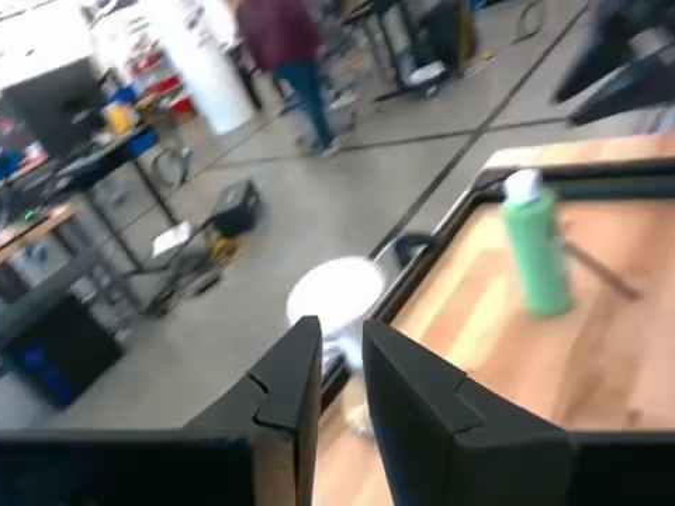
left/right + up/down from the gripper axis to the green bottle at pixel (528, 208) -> Move the gripper 209 mm to the right and 50 mm down.
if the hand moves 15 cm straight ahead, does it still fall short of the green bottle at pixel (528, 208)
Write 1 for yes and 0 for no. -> 1
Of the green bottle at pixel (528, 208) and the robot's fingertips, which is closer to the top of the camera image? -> The green bottle at pixel (528, 208) is closer to the top edge than the robot's fingertips.
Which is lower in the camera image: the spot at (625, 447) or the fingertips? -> The spot at (625, 447) is lower in the camera image.
